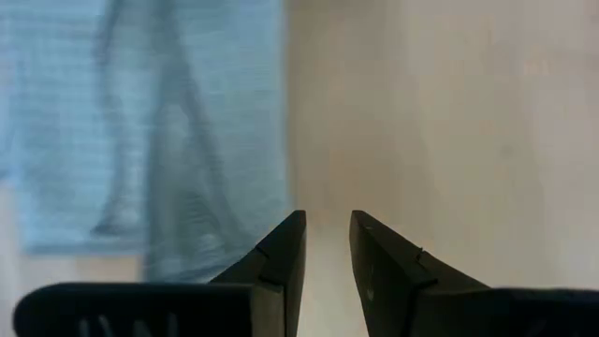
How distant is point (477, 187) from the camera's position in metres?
0.142

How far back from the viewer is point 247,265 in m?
0.064

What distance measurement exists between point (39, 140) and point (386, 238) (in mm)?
182

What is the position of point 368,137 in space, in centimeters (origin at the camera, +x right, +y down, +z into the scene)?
(3.2, -1.7, 14.6)

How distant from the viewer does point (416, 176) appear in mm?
145

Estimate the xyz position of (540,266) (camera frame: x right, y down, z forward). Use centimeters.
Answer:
(11.2, 4.4, 14.1)

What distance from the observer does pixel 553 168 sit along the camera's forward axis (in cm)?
13.8

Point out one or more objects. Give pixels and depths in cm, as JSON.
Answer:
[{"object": "pale blue striped cloth", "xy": [140, 131], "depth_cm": 15.7}]

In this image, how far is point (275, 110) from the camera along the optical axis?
5.94 inches

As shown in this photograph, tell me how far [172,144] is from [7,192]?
10.1 cm

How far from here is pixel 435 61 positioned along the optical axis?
5.57 inches

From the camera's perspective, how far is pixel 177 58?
153 millimetres

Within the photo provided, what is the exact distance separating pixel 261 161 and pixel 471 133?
0.101m

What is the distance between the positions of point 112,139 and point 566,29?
22.3 centimetres

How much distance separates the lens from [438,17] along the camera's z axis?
0.140m

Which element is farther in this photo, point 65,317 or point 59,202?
point 59,202

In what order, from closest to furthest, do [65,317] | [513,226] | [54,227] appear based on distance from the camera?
1. [65,317]
2. [513,226]
3. [54,227]

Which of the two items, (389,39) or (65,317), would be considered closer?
(65,317)
